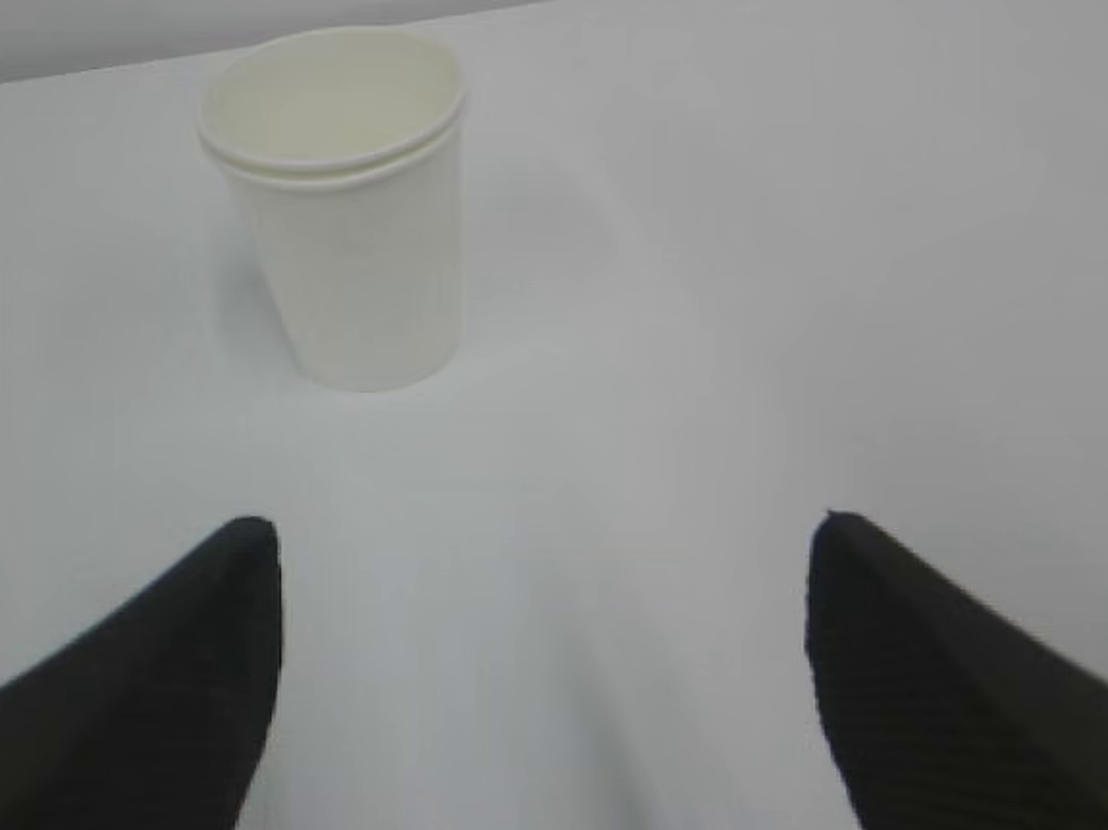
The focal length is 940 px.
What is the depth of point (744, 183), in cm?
36.8
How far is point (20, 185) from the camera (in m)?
0.380
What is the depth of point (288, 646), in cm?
22.7
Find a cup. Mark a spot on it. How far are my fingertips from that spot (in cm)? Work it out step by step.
Where the fingertips would meet: at (549, 616), depth ≈ 12.0 cm
Cup: at (328, 128), depth ≈ 27.9 cm
Forward = object depth - fingertip depth = 27.9 - 12.0 = 15.9 cm
Right of the fingertips ≈ -6.1 cm
Down from the fingertips ≈ -9.7 cm
Total distance = sqrt(forward^2 + right^2 + down^2) = sqrt(15.9^2 + (-6.1)^2 + (-9.7)^2) = 19.6 cm
